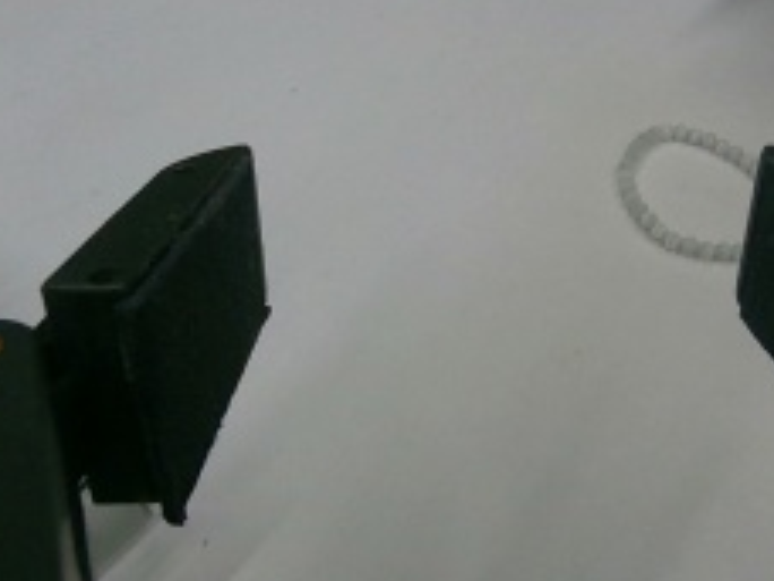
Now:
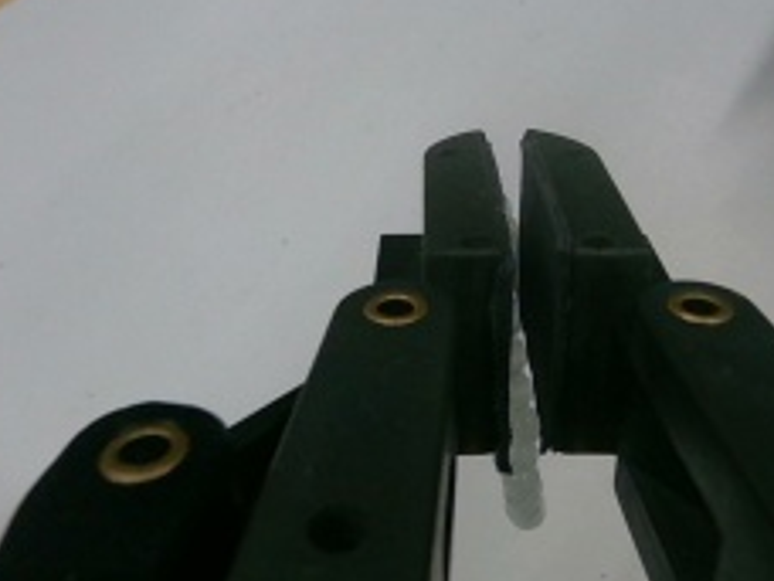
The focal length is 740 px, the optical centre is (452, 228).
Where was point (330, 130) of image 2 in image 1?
[344, 14]
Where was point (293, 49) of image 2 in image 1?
out of view
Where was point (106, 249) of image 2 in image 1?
[125, 88]
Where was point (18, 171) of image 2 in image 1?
[51, 30]
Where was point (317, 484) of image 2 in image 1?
on the gripper
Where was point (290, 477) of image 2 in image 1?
on the gripper
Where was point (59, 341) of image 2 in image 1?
[71, 151]
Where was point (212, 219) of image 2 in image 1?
[227, 70]
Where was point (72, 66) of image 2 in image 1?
out of view
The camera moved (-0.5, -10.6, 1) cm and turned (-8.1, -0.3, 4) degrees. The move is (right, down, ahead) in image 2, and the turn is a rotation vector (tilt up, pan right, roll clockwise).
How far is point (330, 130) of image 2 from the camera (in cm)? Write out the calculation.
In image 1: (344, 14)
Lens distortion: small
With the camera's turn undone = (344, 14) rotated by (8.1, 0.3, -4) degrees = (323, -96)
Parallax in y = -96 - 130 = -226 px
Pixels from centre = -96 - 228 = -324 px
Depth = (focal length * move down - pixels from centre * move ahead) / parallax = (740 * (-10.6) - (-324) * 1) / (-226) = (-7844 - (-324)) / (-226) = -7520 / (-226) = 33.3 cm
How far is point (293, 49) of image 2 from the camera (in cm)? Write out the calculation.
In image 1: out of view, so can't triangulate
Depth by eye: about 36.1 cm
